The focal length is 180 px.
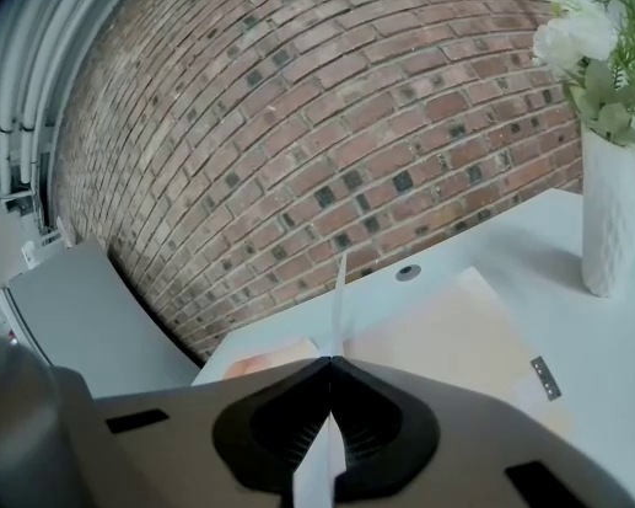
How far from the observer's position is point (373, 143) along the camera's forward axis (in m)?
0.376

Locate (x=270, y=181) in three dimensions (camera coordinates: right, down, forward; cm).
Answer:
(-11.9, -18.4, 45.4)

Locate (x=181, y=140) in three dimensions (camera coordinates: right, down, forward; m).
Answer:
(-0.408, -0.339, 0.448)

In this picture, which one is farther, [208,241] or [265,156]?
[208,241]

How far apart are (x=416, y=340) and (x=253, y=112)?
1.928ft

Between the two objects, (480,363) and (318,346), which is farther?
(318,346)

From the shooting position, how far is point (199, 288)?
2.142 feet

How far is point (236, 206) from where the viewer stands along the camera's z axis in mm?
497

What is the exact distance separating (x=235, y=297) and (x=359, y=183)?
1.795 ft

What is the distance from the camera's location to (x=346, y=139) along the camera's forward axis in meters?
0.385

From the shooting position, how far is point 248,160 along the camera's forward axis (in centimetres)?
44.3

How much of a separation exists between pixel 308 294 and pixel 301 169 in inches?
14.00

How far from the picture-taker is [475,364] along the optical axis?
0.148m

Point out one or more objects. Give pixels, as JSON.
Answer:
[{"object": "sheet", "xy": [338, 301]}, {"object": "vase", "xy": [608, 213]}]

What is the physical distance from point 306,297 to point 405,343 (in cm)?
37.3

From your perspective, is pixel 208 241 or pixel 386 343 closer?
pixel 386 343

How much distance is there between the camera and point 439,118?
1.050 feet

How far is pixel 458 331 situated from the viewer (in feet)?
0.653
